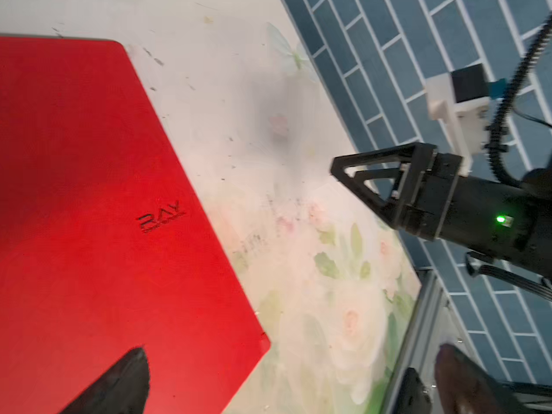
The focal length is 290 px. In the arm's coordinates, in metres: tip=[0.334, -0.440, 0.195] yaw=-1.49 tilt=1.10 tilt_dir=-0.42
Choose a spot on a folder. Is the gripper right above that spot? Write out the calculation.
Folder: at (19, 198)
Where the gripper would land: (122, 344)
Gap right in the picture ≈ -0.078 m
Gap up in the picture ≈ 0.081 m
Picture right, in the arm's axes = (cos(yaw), sin(yaw)) = (cos(-1.49), sin(-1.49)) = (0.081, -0.997)
Picture up, in the arm's axes = (-sin(yaw), cos(yaw)) = (0.997, 0.081)
Move = gap right × picture right + gap up × picture up = -0.078 × (0.081, -0.997) + 0.081 × (0.997, 0.081) = (0.074, 0.084) m
New position = tip + move = (0.334, -0.440) + (0.074, 0.084) = (0.408, -0.356) m
Distance to move = √(0.074² + 0.084²) = 0.112 m
Lined up (within 0.02 m)? 0.112 ≥ 0.02, so no
